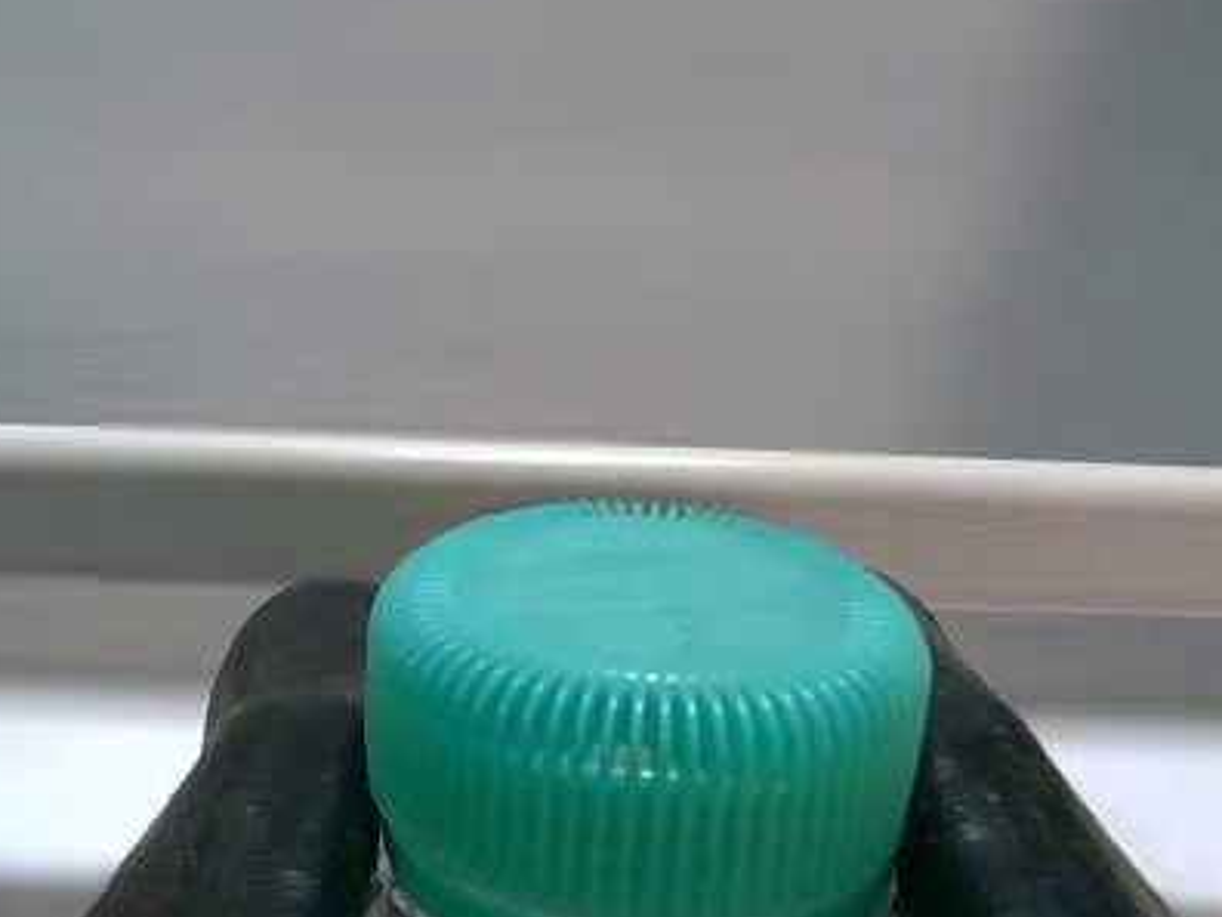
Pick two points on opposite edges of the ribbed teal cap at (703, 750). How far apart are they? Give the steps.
True size ≈ 2.9 cm
Edge pixels: (369, 734), (914, 761)
Apparent size = √((914 - 369)² + (761 - 734)²) = 546 px
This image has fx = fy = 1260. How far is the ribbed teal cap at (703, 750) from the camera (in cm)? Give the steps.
Distance from the camera = focal length × true size / apparent size = 1260 × 2.9 / 546 = 6.7 cm
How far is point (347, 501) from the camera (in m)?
0.094
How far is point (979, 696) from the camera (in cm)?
7.8
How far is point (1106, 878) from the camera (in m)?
0.063
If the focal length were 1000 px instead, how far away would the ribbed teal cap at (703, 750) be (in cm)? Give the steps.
Distance from the camera = focal length × true size / apparent size = 1000 × 2.9 / 546 = 5.3 cm
